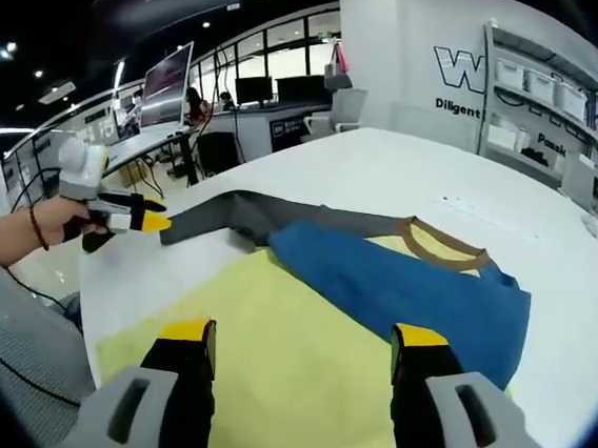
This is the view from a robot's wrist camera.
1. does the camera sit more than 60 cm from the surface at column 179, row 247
no
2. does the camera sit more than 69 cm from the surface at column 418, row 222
no
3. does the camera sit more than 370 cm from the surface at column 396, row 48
no
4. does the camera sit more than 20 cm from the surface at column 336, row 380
no
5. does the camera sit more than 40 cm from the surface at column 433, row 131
yes
